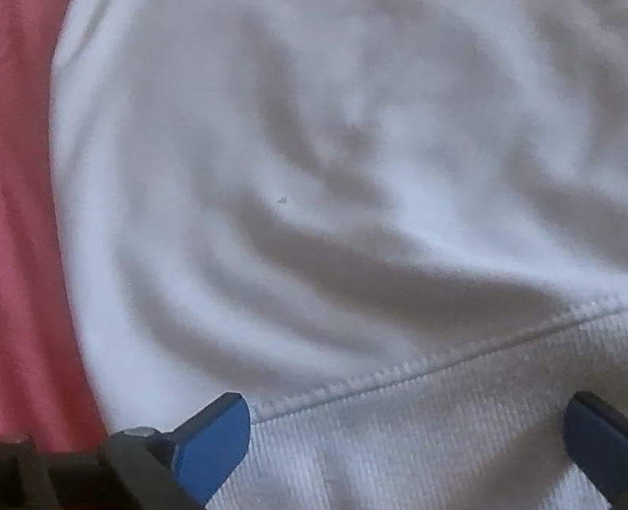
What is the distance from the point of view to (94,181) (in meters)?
0.219

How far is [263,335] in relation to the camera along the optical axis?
181mm

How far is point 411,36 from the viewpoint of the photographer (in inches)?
8.45

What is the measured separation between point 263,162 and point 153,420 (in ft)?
0.319

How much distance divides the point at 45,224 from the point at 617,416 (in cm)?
21.9

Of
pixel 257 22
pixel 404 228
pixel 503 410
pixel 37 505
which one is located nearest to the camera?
pixel 37 505

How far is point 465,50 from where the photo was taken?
0.205 m

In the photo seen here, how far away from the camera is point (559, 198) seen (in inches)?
6.76

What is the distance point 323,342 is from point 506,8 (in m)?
0.149

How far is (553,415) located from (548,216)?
0.062 m

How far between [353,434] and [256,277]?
60 millimetres

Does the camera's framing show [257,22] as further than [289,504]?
Yes

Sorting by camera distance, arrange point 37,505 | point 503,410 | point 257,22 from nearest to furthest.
1. point 37,505
2. point 503,410
3. point 257,22

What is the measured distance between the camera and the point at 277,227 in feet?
0.638

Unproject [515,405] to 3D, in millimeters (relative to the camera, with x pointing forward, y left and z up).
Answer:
(151, -55, -42)

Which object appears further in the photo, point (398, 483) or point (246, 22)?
point (246, 22)

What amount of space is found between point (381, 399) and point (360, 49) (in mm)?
134

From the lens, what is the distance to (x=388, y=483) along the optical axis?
0.506 feet

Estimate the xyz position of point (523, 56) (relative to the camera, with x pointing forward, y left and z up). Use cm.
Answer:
(19.7, -7.6, 7.5)

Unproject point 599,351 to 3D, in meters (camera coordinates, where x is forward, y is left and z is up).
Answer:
(0.146, -0.079, -0.027)

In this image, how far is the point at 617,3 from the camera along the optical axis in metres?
0.193

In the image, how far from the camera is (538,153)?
180 mm

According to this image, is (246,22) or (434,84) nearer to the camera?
(434,84)
